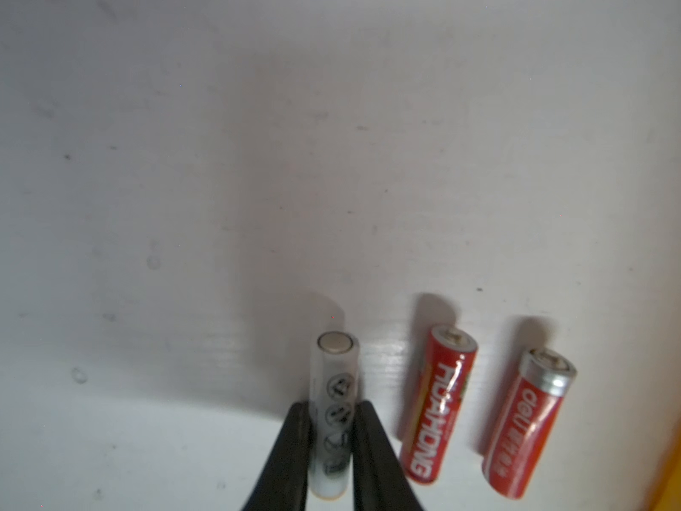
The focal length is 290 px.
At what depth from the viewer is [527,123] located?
0.237 ft

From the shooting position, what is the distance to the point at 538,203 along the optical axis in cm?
7.9

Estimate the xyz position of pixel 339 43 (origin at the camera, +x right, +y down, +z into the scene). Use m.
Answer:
(0.000, -0.046, 0.065)

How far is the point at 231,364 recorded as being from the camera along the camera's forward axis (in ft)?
0.29

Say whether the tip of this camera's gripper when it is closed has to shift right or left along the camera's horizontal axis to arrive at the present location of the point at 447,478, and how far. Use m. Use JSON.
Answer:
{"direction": "right", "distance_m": 0.043}

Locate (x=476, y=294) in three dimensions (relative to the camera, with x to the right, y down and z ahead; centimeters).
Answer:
(4.1, 1.1, 8.7)

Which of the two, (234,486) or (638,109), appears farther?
(234,486)

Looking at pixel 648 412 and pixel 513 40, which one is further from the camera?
pixel 648 412

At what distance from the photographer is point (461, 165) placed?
0.07m

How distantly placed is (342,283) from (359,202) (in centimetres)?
2.2

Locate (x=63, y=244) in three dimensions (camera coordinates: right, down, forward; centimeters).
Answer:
(-7.4, -0.3, 7.4)

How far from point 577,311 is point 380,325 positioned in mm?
61

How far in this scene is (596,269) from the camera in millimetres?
86

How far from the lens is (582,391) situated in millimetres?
100

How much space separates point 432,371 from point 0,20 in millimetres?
130

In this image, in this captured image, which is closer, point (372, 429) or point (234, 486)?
point (372, 429)

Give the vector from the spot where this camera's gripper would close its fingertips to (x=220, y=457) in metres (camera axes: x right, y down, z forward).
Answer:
(-0.040, 0.017, 0.004)

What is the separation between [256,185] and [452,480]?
0.12 metres

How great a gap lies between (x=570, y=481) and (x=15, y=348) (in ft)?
0.64

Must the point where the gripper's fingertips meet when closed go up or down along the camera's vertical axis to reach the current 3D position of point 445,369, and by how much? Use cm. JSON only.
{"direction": "up", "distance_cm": 1.9}

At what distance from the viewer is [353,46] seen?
0.214 feet

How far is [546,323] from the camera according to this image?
0.09 meters

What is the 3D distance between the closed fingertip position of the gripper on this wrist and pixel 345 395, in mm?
18

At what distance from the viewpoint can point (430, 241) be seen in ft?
0.27
